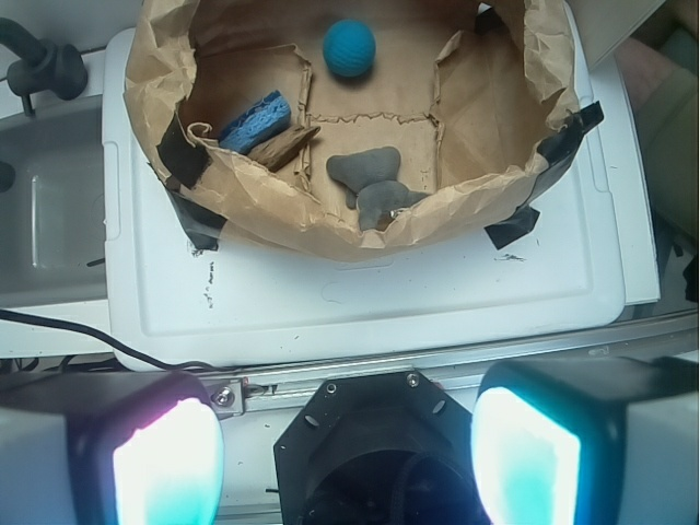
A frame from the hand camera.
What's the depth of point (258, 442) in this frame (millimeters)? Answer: Seen from the camera, point (258, 442) lies at a depth of 282 millimetres.
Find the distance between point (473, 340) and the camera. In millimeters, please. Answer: Point (473, 340) lies at roughly 276 millimetres from the camera.
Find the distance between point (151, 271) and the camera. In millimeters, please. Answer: In camera coordinates, point (151, 271) has a depth of 291 millimetres.
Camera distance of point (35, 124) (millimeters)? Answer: Along the camera's viewing axis, point (35, 124) is 314 millimetres out.
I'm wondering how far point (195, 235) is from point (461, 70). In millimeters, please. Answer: The estimated distance from point (195, 235) to point (461, 70) is 250 millimetres.
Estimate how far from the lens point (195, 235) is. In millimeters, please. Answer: In this image, the depth of point (195, 235) is roughly 277 millimetres.
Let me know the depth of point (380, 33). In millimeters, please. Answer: The estimated depth of point (380, 33) from the camera is 294 millimetres.
